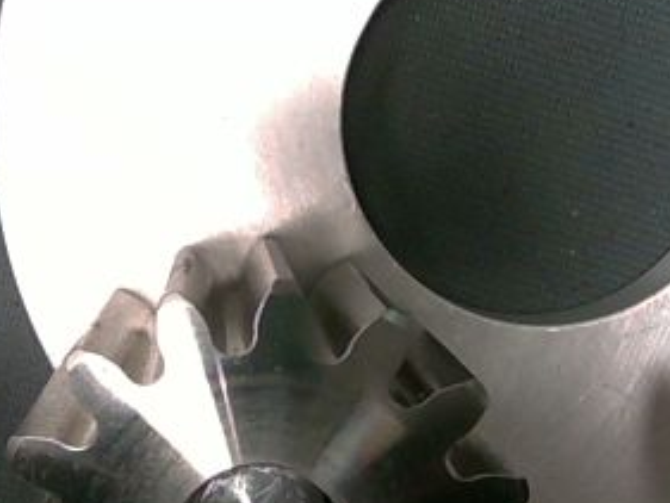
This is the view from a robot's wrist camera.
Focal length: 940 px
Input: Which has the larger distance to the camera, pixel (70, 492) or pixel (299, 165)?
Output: pixel (299, 165)
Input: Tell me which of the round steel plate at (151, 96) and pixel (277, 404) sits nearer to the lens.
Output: pixel (277, 404)
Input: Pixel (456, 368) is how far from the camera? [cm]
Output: 9.0
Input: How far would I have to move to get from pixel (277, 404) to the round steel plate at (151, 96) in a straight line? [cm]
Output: 4.8
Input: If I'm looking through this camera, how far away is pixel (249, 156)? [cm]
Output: 11.6
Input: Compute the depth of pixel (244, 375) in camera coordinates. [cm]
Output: 8.4
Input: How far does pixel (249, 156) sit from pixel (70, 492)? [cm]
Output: 4.9
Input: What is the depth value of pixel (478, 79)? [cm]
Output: 12.3
